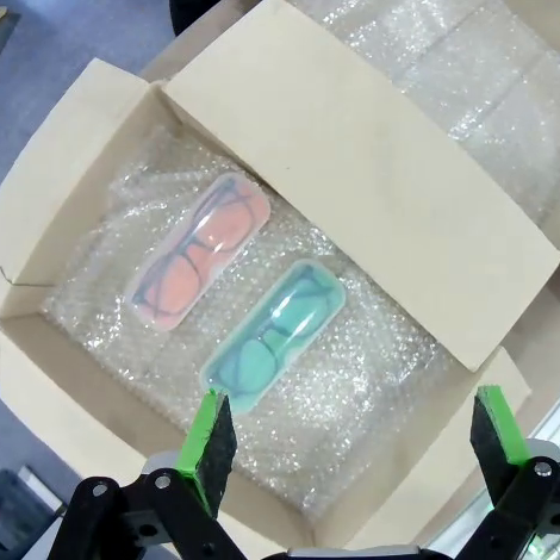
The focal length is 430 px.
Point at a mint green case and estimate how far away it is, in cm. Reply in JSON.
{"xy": [299, 306], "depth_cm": 39.7}
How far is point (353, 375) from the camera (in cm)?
42.3
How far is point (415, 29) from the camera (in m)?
0.41
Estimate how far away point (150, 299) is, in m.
0.40
